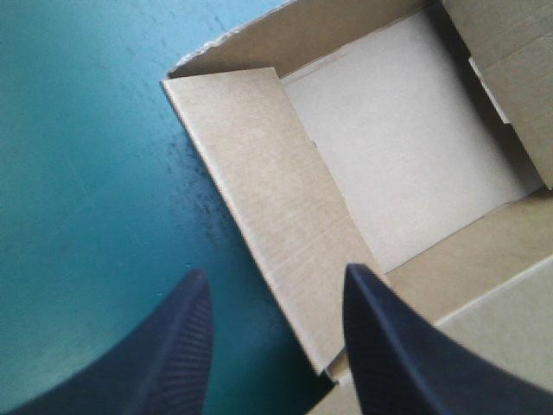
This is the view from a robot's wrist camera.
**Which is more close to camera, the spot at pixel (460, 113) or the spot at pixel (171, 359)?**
The spot at pixel (171, 359)

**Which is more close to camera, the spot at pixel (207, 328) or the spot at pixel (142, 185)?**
The spot at pixel (207, 328)

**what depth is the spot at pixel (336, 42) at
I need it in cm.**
33.7 cm

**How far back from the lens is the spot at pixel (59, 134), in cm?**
33.5 cm

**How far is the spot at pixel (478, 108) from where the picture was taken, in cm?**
35.7 cm

